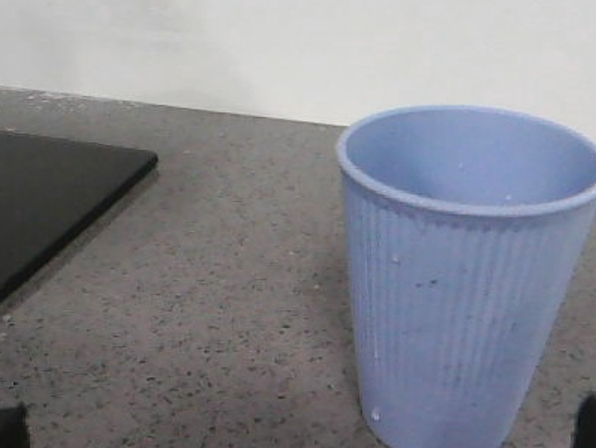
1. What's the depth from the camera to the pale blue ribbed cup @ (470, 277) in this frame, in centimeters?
19.7
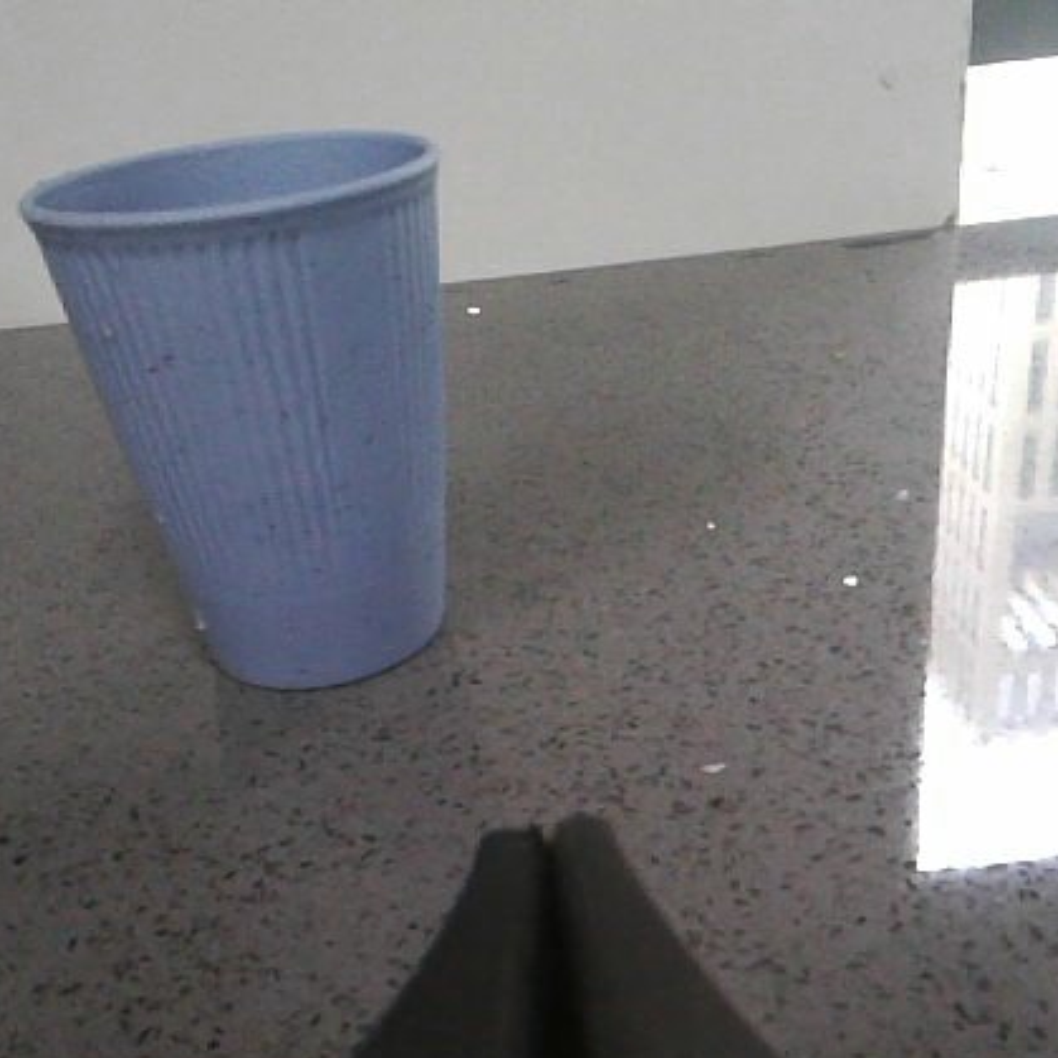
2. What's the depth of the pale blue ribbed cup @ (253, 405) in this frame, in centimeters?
23.2
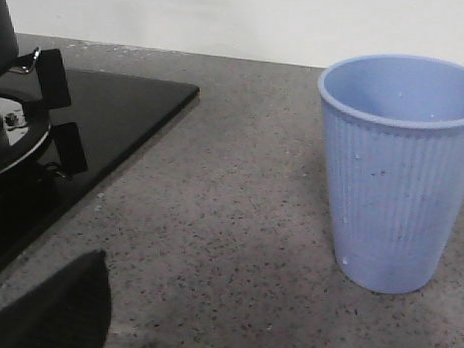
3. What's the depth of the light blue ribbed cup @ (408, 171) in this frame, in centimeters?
19.9
